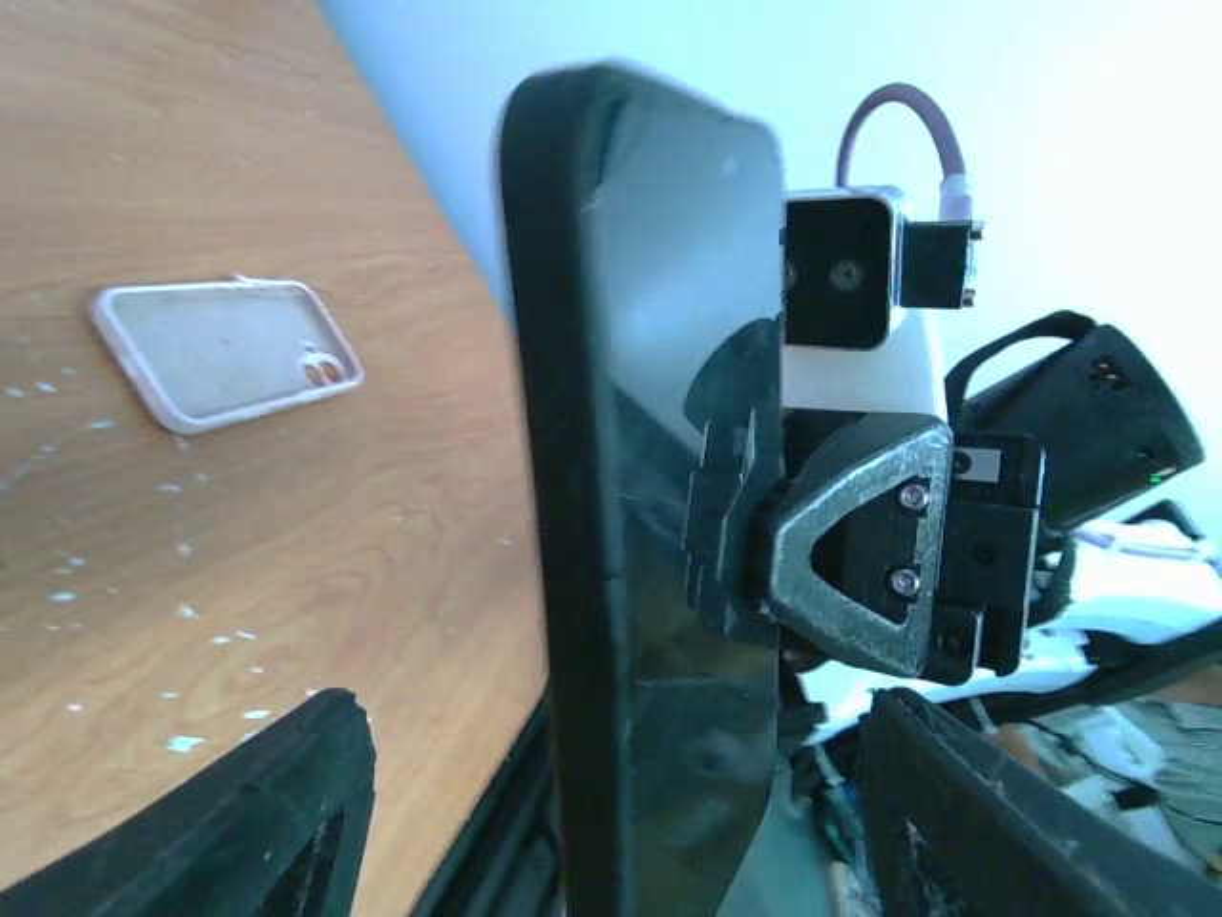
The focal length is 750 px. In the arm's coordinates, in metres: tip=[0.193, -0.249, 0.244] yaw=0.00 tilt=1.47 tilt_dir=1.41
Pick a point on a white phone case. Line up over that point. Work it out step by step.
White phone case: pixel (231, 352)
Where the gripper would land: below the image
Gap right in the image ≈ -0.034 m
Gap up in the image ≈ 0.299 m
Image right, in the arm's axes = (cos(yaw), sin(yaw)) = (cos(0.00), sin(0.00)) = (1.000, 0.000)
Image up, in the arm's axes = (-sin(yaw), cos(yaw)) = (0.000, 1.000)
Move = gap right · image right + gap up · image up = -0.034 · (1.000, 0.000) + 0.299 · (0.000, 1.000) = (-0.034, 0.299) m
Target = tip + move = (0.193, -0.249) + (-0.034, 0.299) = (0.159, 0.050) m
Length of the move = √((-0.034)² + 0.299²) = 0.301 m
Lined up already (within 0.02 m)? 0.301 ≥ 0.02, so no
